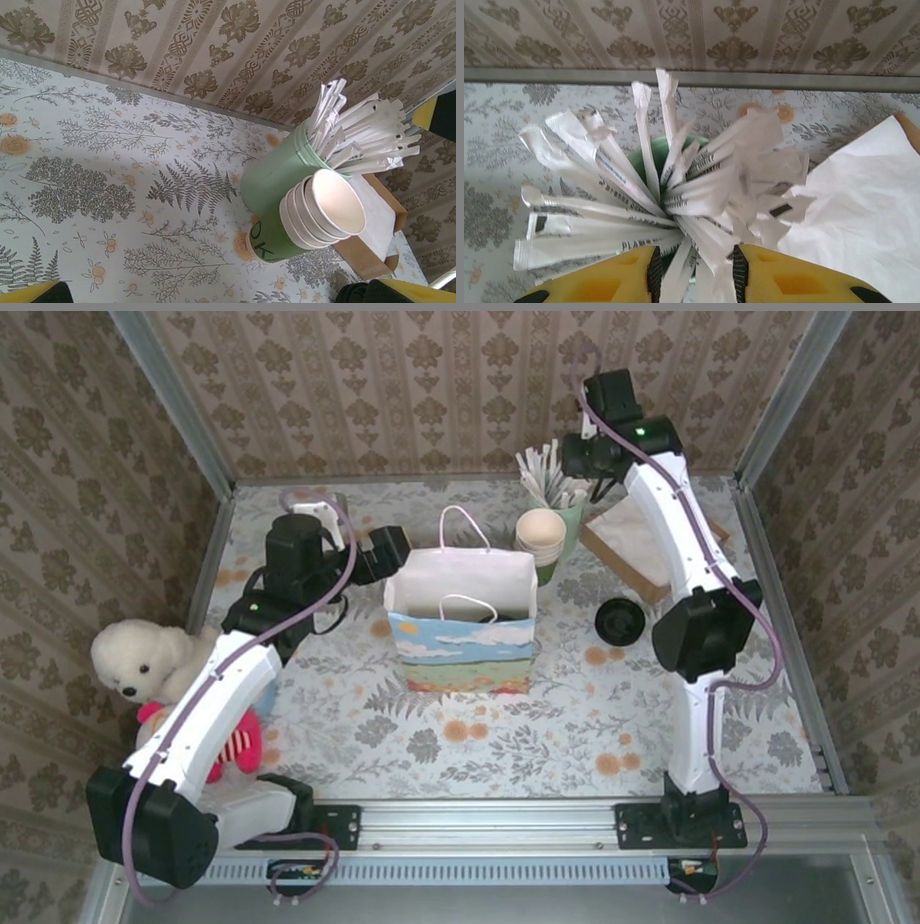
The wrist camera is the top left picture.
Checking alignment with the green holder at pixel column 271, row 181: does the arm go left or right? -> right
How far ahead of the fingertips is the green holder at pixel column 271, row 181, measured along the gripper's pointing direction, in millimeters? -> ~338 millimeters
